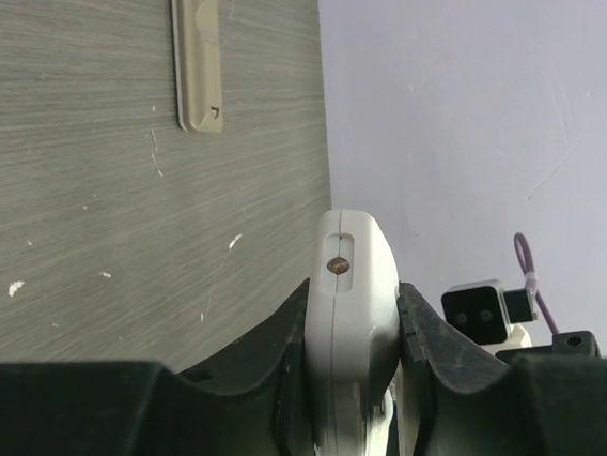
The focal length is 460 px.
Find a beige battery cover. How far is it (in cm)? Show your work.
Location: (195, 0)
Endpoints: (175, 54), (219, 52)
Size in pixels = sqrt((219 - 175)^2 + (54 - 52)^2) = 44 px
True size ≈ 3.8 cm
Distance from the camera = focal length * true size / size in pixels = 460 * 3.8 / 44 = 39.7 cm
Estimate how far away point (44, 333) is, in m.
0.289
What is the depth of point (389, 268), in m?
0.117
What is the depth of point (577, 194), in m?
0.674
